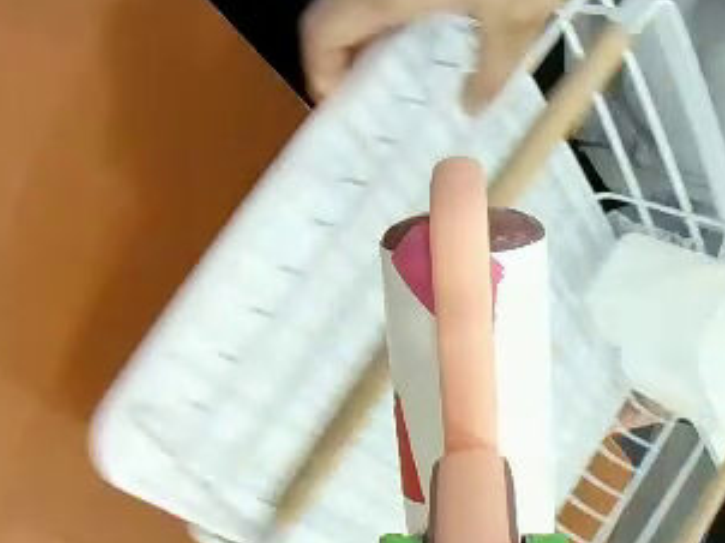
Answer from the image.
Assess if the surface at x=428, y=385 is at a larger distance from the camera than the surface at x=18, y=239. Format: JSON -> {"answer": false}
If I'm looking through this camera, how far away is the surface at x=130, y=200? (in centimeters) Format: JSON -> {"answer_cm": 44.5}
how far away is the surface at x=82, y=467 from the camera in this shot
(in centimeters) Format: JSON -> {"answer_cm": 44.3}
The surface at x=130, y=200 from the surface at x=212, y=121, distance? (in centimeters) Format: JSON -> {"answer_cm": 6.8}
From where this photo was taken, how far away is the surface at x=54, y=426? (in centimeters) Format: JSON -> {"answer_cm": 42.5}
